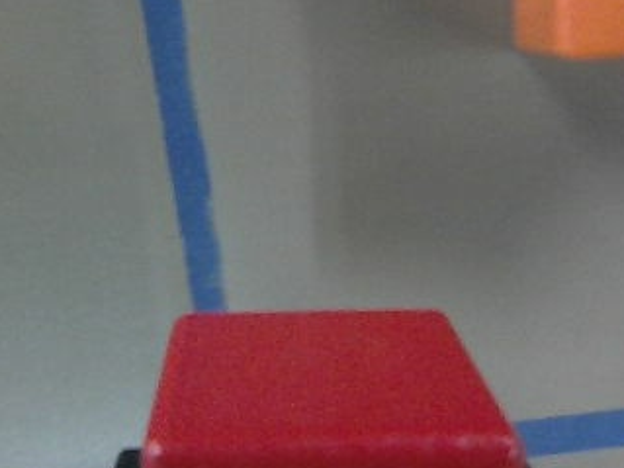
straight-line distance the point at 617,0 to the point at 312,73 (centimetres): 8
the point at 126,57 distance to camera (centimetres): 22
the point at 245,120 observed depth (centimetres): 22
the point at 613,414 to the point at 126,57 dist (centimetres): 15
